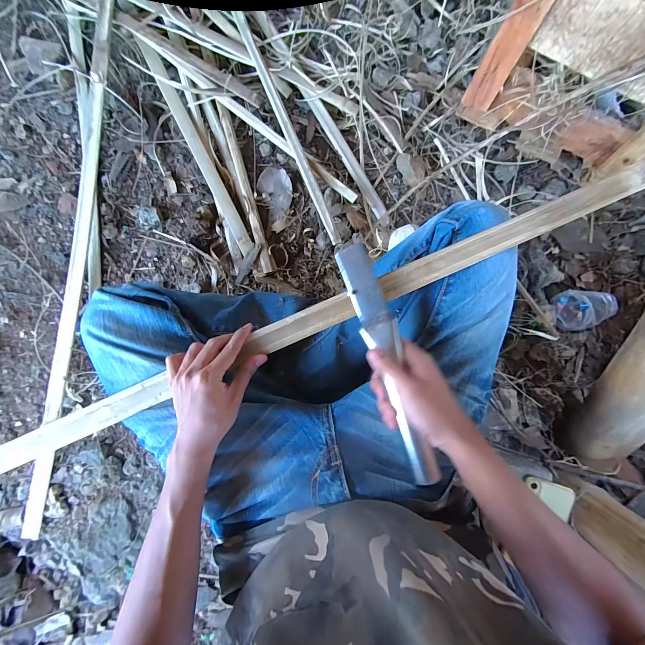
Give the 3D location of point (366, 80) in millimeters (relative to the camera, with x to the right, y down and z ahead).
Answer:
(85, -467, 573)

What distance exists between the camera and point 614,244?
56.5 cm

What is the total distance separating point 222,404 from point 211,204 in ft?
1.378

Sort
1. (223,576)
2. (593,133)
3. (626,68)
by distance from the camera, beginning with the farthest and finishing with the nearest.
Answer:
1. (593,133)
2. (626,68)
3. (223,576)

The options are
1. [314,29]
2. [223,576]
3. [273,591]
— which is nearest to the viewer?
[273,591]

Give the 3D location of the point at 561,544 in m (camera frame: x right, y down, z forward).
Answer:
(0.215, 0.199, 0.267)

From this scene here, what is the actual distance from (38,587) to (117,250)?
2.171 ft

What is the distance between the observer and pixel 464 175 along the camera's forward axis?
579 millimetres

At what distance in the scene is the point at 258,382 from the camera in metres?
0.439

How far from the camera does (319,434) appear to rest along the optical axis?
0.358 metres

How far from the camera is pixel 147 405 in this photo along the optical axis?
14.49 inches

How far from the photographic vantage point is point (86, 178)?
542 millimetres

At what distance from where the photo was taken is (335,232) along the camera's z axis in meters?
0.533

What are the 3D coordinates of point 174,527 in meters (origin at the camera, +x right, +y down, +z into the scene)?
(-0.148, 0.205, 0.297)

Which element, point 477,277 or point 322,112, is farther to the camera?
point 322,112

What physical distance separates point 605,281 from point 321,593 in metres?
0.714

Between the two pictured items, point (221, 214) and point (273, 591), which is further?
point (221, 214)

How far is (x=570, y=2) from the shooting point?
405mm

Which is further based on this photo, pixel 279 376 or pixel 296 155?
pixel 296 155

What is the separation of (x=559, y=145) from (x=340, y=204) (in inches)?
15.47

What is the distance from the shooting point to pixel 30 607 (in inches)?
21.50

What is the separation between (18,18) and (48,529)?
3.115 feet

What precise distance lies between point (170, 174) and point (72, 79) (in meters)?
0.244
